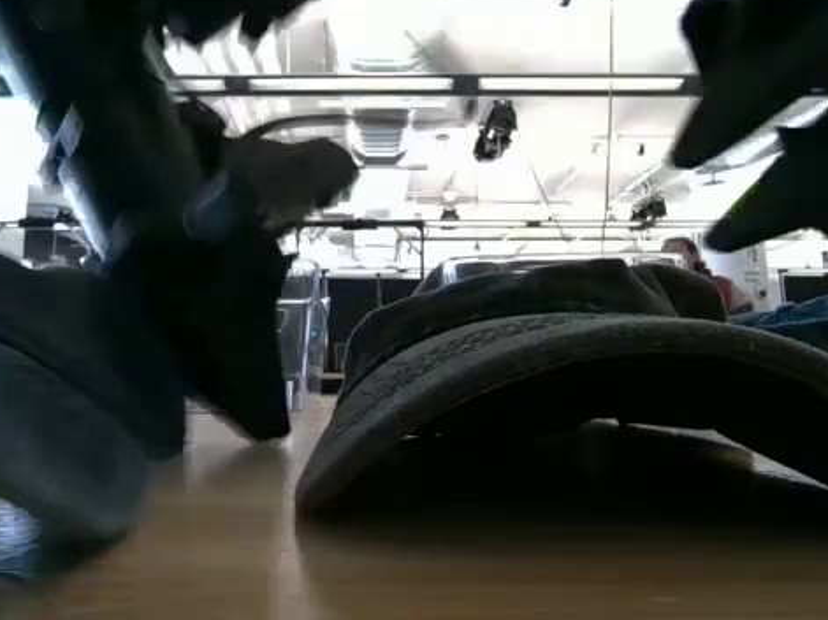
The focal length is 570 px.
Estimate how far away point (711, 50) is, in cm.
25.8
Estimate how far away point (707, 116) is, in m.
0.182
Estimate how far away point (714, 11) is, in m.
0.245
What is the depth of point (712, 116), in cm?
18.0
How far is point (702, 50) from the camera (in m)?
0.261
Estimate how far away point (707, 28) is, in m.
0.252
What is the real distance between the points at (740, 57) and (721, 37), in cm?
8.8
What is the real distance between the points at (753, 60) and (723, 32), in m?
0.091
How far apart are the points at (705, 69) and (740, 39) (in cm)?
8.9
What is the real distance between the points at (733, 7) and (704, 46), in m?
0.021
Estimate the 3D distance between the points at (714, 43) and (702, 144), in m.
0.113
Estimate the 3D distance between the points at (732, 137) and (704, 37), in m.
0.110
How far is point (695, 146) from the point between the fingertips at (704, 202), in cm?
2.3
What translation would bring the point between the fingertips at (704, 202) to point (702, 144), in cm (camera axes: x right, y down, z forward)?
-0.9, -1.5, -1.5
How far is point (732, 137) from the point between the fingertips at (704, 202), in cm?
2.4
